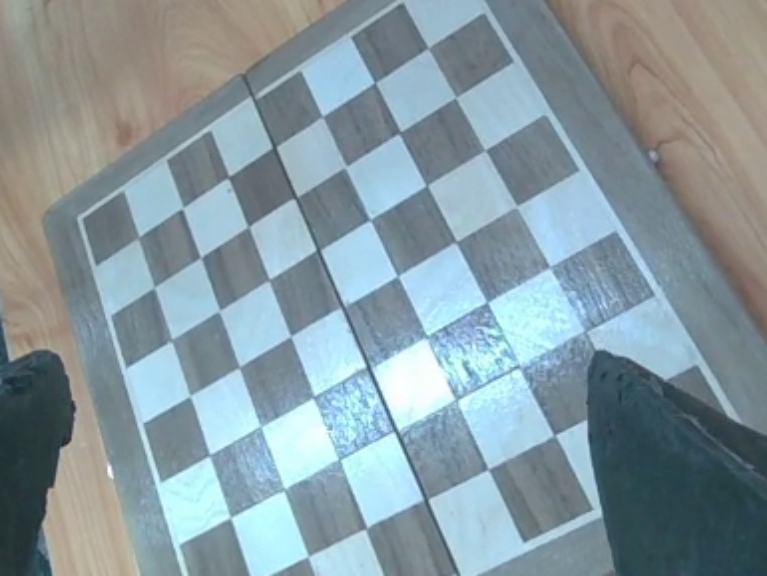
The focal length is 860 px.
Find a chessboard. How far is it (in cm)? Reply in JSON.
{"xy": [363, 258], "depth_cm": 38.8}
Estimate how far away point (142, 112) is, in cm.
50.1
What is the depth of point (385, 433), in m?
0.363
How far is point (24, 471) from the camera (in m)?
0.130
